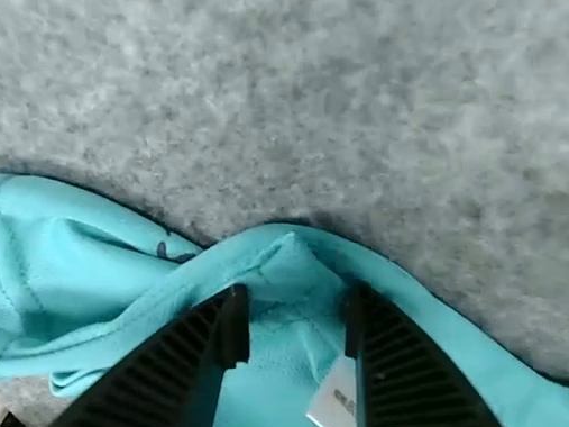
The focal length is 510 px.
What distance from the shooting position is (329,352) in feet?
0.452

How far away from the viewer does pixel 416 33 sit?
0.095 m

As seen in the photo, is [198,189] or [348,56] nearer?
[348,56]

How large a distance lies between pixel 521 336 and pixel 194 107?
0.351ft

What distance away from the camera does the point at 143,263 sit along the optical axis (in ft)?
0.432

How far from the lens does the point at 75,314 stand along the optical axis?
0.138 meters

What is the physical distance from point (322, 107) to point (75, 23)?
54 mm

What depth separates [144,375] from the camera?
3.76 inches

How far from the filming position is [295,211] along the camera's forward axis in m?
0.128

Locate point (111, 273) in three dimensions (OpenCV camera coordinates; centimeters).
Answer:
(-4.5, 1.6, 13.2)

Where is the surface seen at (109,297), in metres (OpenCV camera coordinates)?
(-0.047, 0.022, 0.135)

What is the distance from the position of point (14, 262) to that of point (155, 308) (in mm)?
40

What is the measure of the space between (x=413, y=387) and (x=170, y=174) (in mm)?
75

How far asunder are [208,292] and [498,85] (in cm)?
8.1

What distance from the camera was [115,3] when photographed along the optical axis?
0.102 m

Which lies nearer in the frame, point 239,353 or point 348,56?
point 348,56

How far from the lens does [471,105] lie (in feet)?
0.337

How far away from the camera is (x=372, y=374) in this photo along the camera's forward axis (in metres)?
0.095

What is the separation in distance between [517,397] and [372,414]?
72mm

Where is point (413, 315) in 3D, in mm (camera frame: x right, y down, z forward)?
(33, 26, 131)
